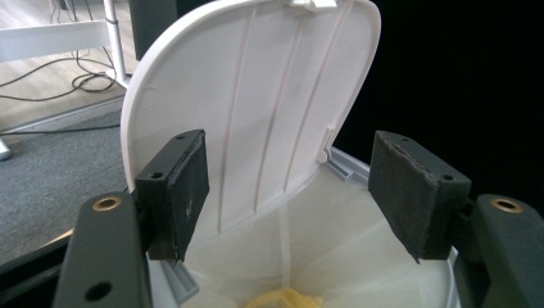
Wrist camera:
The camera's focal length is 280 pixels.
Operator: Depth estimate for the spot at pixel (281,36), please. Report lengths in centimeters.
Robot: ~12.0 cm
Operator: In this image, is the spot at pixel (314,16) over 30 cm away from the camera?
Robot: No
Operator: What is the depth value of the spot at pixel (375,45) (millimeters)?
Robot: ~181 mm
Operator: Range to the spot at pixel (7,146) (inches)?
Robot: ~48.3 in
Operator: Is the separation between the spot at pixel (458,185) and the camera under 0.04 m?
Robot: No
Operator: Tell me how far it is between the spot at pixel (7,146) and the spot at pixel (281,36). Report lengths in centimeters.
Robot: ~161.8 cm
